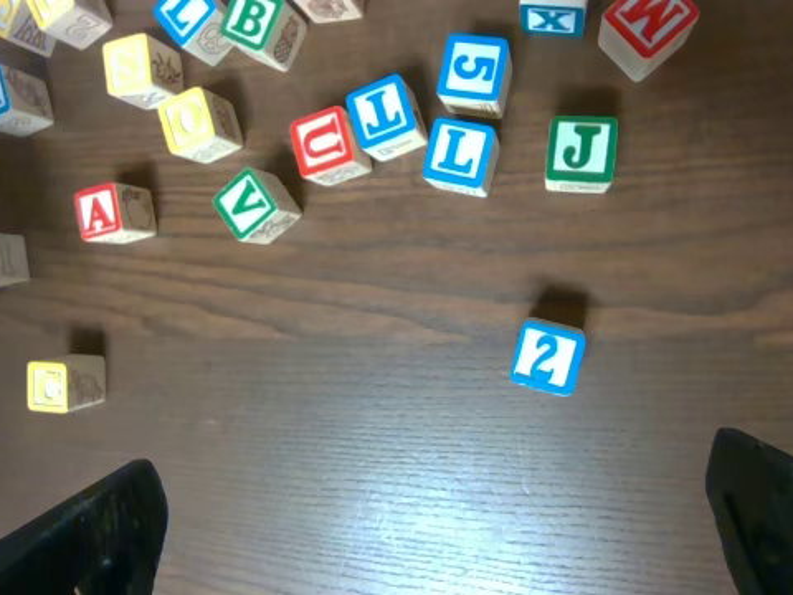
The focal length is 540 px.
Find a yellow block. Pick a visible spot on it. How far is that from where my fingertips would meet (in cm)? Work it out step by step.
Where the fingertips would meet: pixel (416, 491), depth ≈ 9.5 cm
Yellow block: pixel (185, 116), depth ≈ 29.3 cm
Ahead = object depth - fingertip depth = 29.3 - 9.5 = 19.8 cm
Right of the fingertips ≈ -12.7 cm
Down from the fingertips ≈ -13.3 cm
Total distance = √(ahead² + right² + down²) = √(19.8² + (-12.7)² + (-13.3)²) = 27.0 cm
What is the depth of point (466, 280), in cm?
28.8
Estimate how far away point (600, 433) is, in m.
0.274
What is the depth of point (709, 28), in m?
0.256
